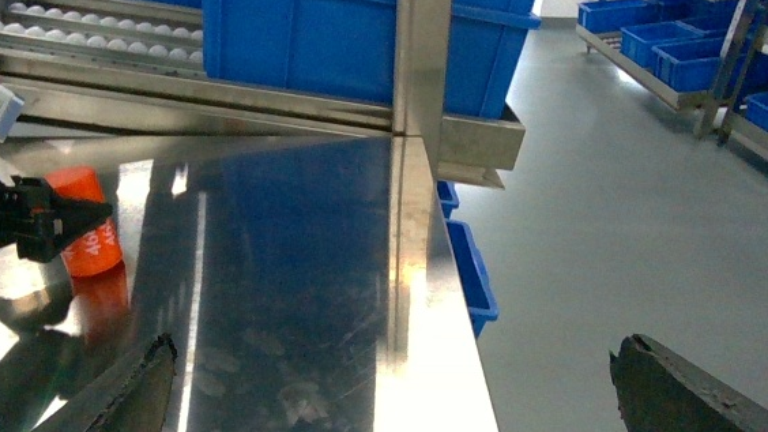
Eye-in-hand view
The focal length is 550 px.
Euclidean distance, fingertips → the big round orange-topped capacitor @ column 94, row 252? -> Approximately 40.7 centimetres.
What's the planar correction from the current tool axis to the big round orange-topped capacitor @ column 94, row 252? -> 21.9 centimetres to the left, 17.3 centimetres down.
